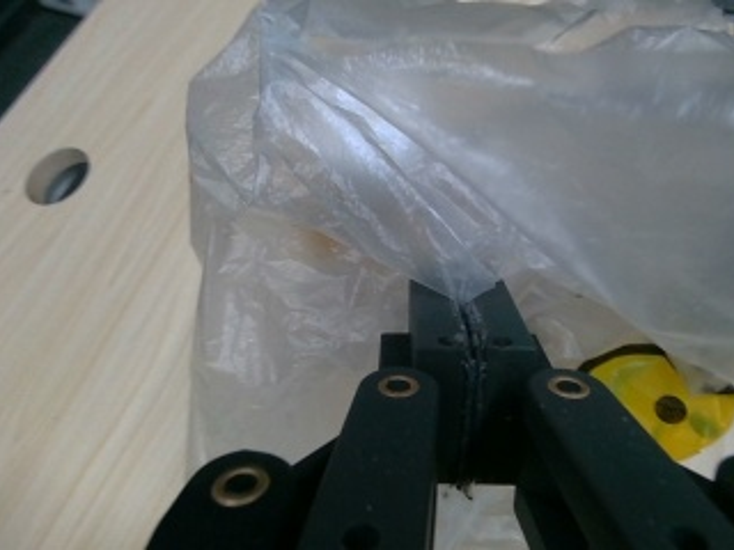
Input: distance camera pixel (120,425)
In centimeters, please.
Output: 28.8
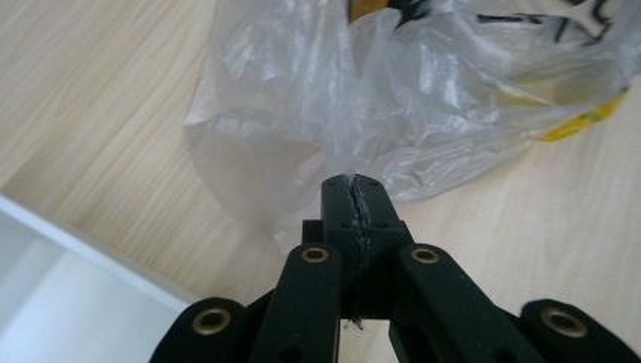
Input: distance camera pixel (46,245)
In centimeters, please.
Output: 20.6
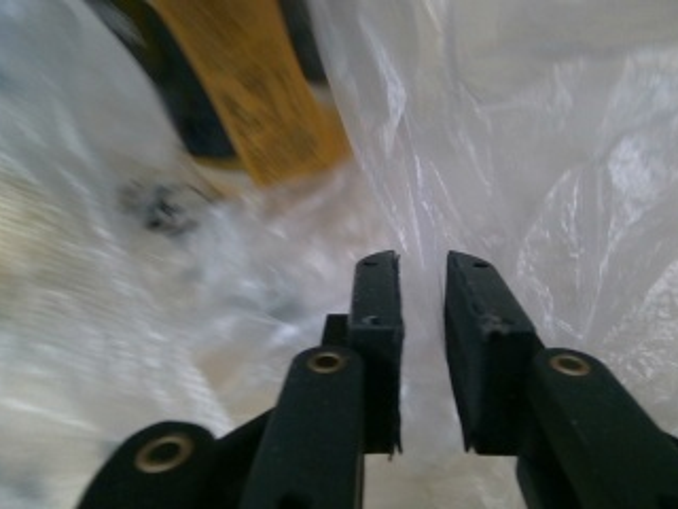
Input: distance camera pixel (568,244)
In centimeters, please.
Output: 13.3
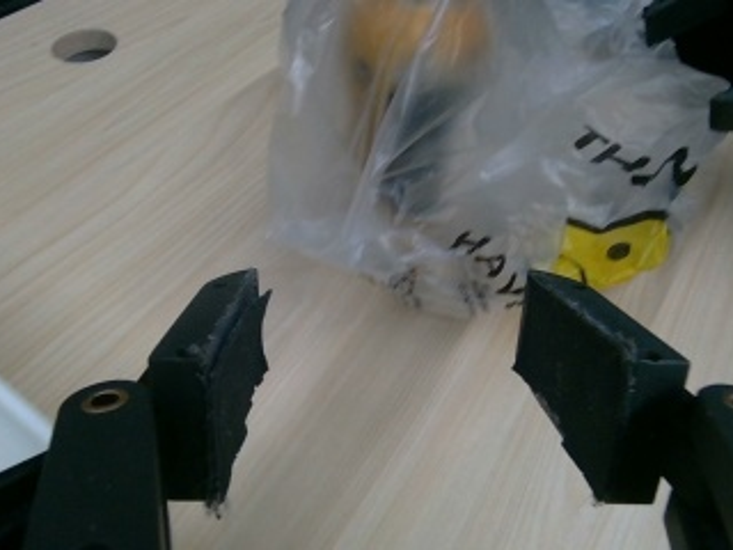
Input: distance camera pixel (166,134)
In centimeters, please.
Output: 33.5
